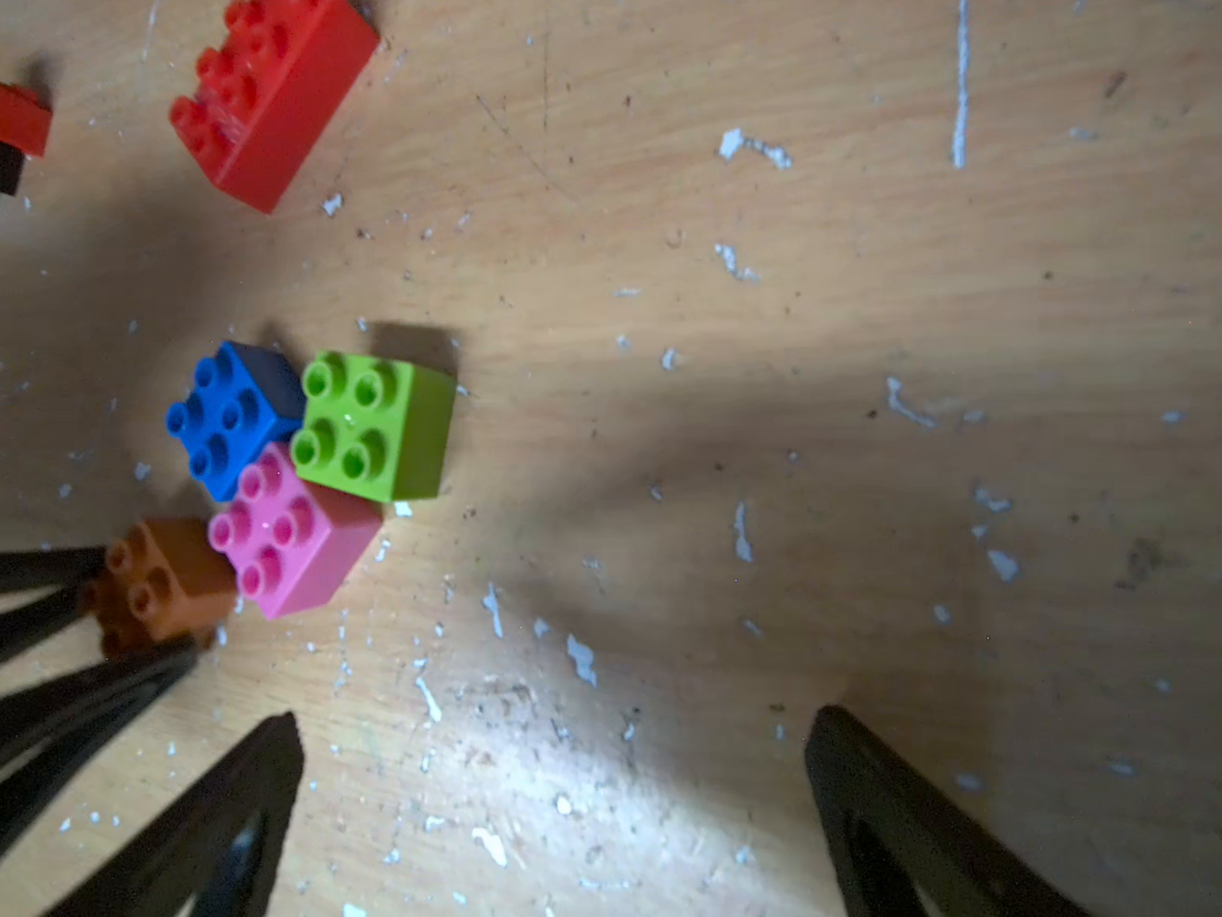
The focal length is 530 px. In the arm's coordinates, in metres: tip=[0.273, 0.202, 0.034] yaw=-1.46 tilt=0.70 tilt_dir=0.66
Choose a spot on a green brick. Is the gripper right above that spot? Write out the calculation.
Green brick: at (369, 443)
Spot straight below the gripper: (591, 691)
Gap right in the picture ~ -0.046 m
Gap up in the picture ~ 0.052 m
Picture right, in the arm's axes = (cos(yaw), sin(yaw)) = (cos(-1.46), sin(-1.46)) = (0.111, -0.994)
Picture up, in the arm's axes = (-sin(yaw), cos(yaw)) = (0.994, 0.111)
Move = gap right * picture right + gap up * picture up = -0.046 * (0.111, -0.994) + 0.052 * (0.994, 0.111) = (0.047, 0.051) m
New position = tip + move = (0.273, 0.202) + (0.047, 0.051) = (0.320, 0.253) m
Length of the move = sqrt(0.047**2 + 0.051**2) = 0.069 m
Lined up (within 0.02 m)? 0.069 >= 0.02, so no
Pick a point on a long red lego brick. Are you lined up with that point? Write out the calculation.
Long red lego brick: at (274, 82)
Spot straight below the gripper: (591, 691)
Gap right in the picture ~ -0.088 m
Gap up in the picture ~ 0.152 m
Picture right, in the arm's axes = (cos(yaw), sin(yaw)) = (cos(-1.46), sin(-1.46)) = (0.111, -0.994)
Picture up, in the arm's axes = (-sin(yaw), cos(yaw)) = (0.994, 0.111)
Move = gap right * picture right + gap up * picture up = -0.088 * (0.111, -0.994) + 0.152 * (0.994, 0.111) = (0.141, 0.104) m
New position = tip + move = (0.273, 0.202) + (0.141, 0.104) = (0.414, 0.306) m
Length of the move = sqrt(0.141**2 + 0.104**2) = 0.175 m
Lined up (within 0.02 m)? 0.175 >= 0.02, so no
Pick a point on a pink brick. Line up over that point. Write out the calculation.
Pink brick: at (295, 532)
Spot straight below the gripper: (591, 691)
Gap right in the picture ~ -0.067 m
Gap up in the picture ~ 0.033 m
Picture right, in the arm's axes = (cos(yaw), sin(yaw)) = (cos(-1.46), sin(-1.46)) = (0.111, -0.994)
Picture up, in the arm's axes = (-sin(yaw), cos(yaw)) = (0.994, 0.111)
Move = gap right * picture right + gap up * picture up = -0.067 * (0.111, -0.994) + 0.033 * (0.994, 0.111) = (0.025, 0.070) m
New position = tip + move = (0.273, 0.202) + (0.025, 0.070) = (0.298, 0.272) m
Length of the move = sqrt(0.025**2 + 0.070**2) = 0.074 m
Lined up to begin with (within 0.02 m)? 0.074 >= 0.02, so no
